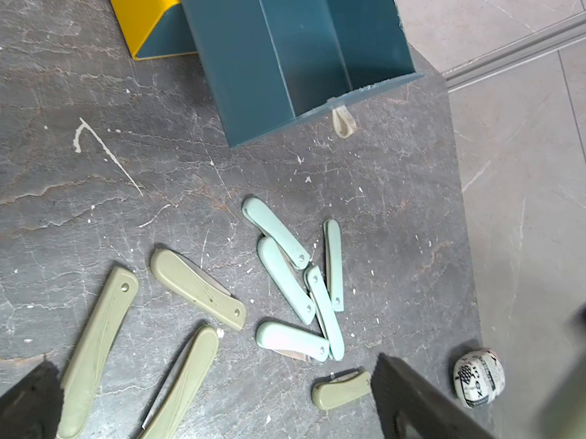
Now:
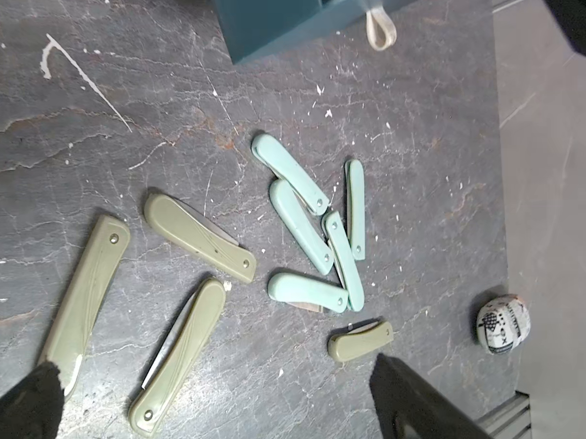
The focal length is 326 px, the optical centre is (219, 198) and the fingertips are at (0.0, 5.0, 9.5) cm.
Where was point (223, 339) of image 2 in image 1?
[215, 384]
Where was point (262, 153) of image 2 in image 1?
[251, 213]
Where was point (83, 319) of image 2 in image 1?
[95, 360]
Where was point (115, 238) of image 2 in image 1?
[125, 287]
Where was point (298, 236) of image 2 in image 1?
[283, 288]
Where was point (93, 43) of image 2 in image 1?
[115, 124]
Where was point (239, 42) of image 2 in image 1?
[233, 133]
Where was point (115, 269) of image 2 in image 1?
[124, 315]
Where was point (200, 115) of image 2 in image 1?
[199, 181]
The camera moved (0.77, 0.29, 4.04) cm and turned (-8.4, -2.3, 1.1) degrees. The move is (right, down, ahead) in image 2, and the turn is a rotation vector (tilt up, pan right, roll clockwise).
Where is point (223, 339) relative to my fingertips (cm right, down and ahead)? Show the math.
In image 1: (215, 384)
Lens distortion: small, but non-square pixels can throw off triangulation
Estimated depth ~ 24.6 cm
Right of the camera ~ 0.3 cm
Down from the camera ~ 9.9 cm
From the fingertips = (right, down, depth) - fingertips = (0.3, 9.9, 24.6) - (0.0, 5.0, 9.5) = (0.3, 4.9, 15.1) cm
Between the fingers? no
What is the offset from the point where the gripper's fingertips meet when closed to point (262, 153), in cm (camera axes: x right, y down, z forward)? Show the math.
In image 1: (251, 213)
Lens distortion: small, but non-square pixels can throw off triangulation
Estimated depth ~ 26.9 cm
Right of the camera ~ 3.6 cm
Down from the camera ~ -3.5 cm
From the fingertips = (right, down, depth) - fingertips = (3.6, -3.5, 26.9) - (0.0, 5.0, 9.5) = (3.6, -8.5, 17.4) cm
Between the fingers? no
